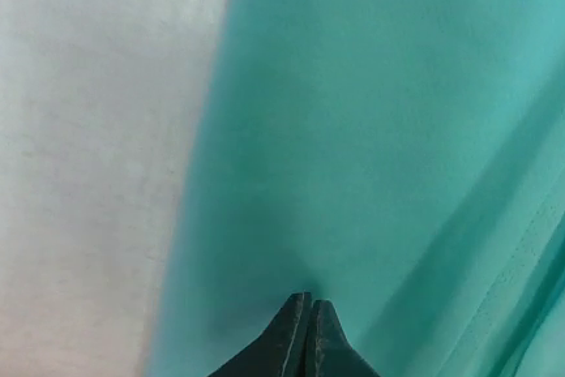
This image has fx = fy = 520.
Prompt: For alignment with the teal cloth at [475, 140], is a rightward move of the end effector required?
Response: Yes.

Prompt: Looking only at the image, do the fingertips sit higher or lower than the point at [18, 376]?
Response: In the image, the fingertips appear higher than the point at [18, 376].

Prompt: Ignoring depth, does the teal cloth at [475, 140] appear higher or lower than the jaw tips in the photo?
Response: In the photo, the teal cloth at [475, 140] appears higher than the jaw tips.

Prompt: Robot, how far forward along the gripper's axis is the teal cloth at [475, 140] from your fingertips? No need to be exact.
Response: Something like 0.03 meters.

